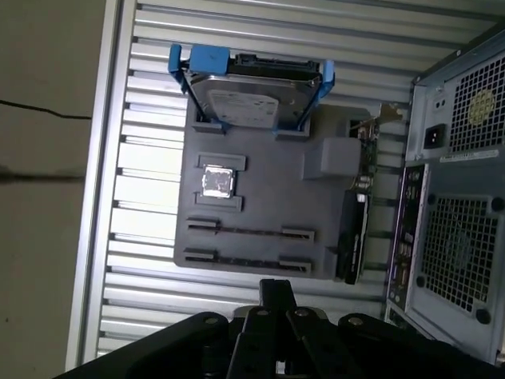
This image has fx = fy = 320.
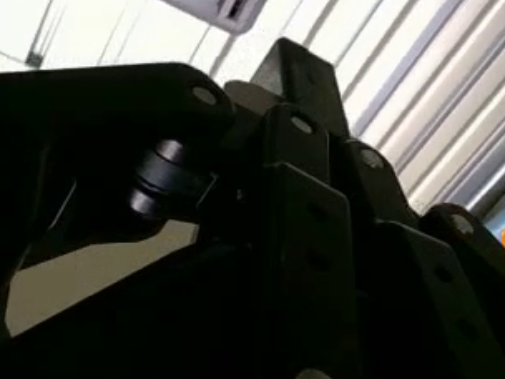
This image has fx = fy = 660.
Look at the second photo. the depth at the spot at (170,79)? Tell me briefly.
11.1 cm or so.
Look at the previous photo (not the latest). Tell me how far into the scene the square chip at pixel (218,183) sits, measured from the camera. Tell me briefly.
Around 35.8 cm.
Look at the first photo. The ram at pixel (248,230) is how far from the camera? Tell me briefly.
36.8 cm, roughly.
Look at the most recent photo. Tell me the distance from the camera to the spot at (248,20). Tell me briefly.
Roughly 36.4 cm.
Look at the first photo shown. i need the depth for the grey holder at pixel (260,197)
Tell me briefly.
The depth is 37.0 cm.
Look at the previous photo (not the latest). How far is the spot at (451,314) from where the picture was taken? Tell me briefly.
Looks like 25.9 cm.
